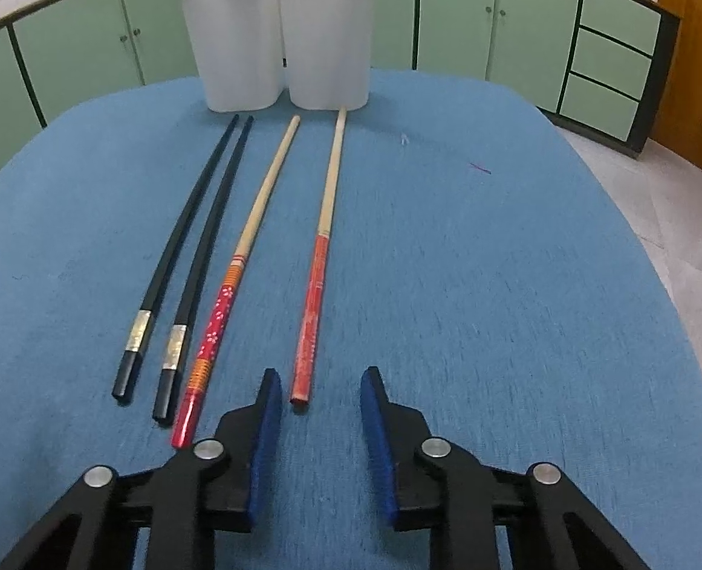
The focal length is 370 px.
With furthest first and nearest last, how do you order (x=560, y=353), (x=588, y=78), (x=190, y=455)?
(x=588, y=78), (x=560, y=353), (x=190, y=455)

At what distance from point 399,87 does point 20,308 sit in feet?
1.146

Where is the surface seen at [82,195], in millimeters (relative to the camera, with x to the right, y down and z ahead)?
(-190, -65, 210)

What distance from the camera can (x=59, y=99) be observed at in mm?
943

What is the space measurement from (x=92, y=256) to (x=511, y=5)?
1.747 m

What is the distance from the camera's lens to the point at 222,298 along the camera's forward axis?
148 millimetres

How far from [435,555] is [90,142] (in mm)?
386

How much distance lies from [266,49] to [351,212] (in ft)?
0.540

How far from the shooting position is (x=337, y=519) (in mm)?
97

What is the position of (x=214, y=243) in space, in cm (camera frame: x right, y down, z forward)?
(-6.7, -2.0, 17.4)

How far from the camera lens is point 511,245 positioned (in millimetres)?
177

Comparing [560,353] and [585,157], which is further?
[585,157]

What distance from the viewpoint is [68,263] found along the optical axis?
6.55 inches

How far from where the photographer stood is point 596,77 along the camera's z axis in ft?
3.865

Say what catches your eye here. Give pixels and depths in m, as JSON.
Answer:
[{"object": "blue table mat", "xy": [502, 296], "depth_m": 0.156}]

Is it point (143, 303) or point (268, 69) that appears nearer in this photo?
point (143, 303)

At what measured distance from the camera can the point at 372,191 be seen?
0.664 ft

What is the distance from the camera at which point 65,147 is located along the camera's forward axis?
273 millimetres
